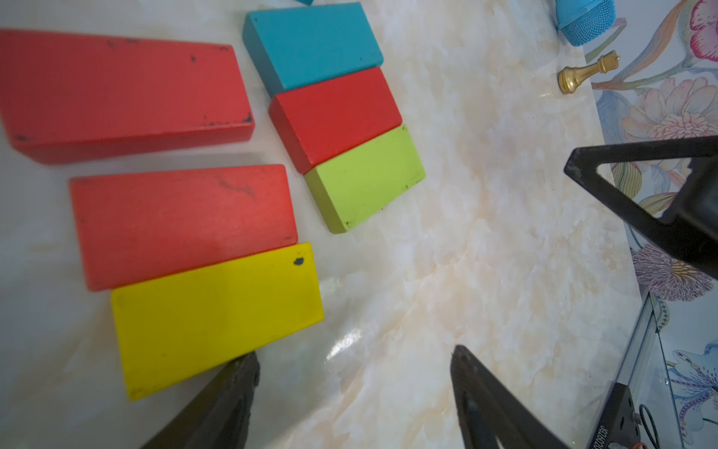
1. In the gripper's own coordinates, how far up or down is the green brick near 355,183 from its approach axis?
Up by 53 mm.
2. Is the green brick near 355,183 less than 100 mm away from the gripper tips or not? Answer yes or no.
Yes.
